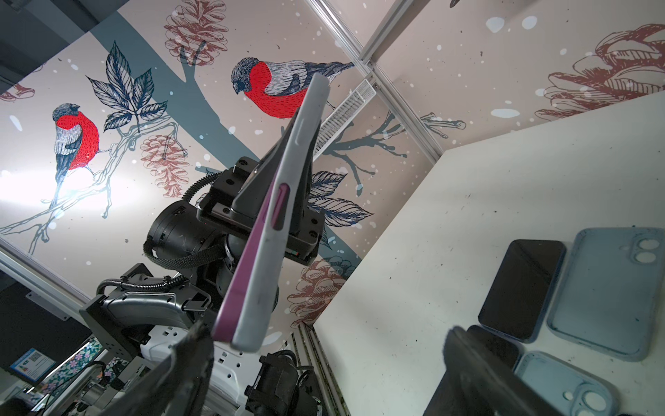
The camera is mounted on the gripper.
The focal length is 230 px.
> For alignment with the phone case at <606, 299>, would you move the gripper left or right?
Right
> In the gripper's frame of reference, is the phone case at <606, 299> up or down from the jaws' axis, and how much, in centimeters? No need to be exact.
Down: 12 centimeters
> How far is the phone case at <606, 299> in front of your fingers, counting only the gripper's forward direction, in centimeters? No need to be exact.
Approx. 12 centimeters
